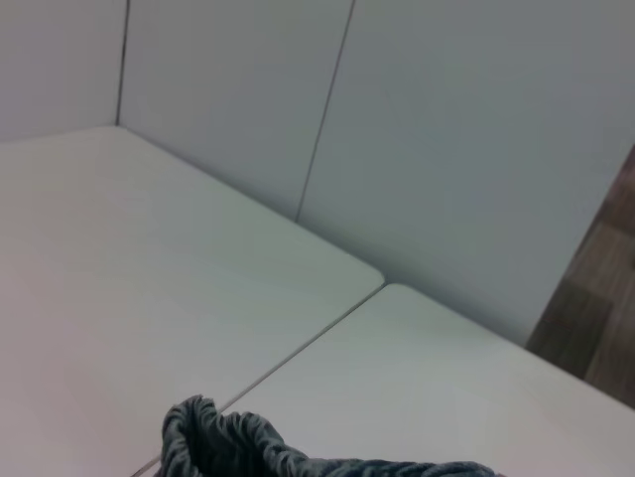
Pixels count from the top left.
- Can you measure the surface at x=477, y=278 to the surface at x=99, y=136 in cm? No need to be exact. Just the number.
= 66
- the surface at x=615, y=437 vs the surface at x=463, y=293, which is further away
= surface at x=463, y=293
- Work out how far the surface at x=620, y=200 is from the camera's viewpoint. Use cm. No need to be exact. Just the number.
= 352
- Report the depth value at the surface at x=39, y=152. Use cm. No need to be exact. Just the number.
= 94
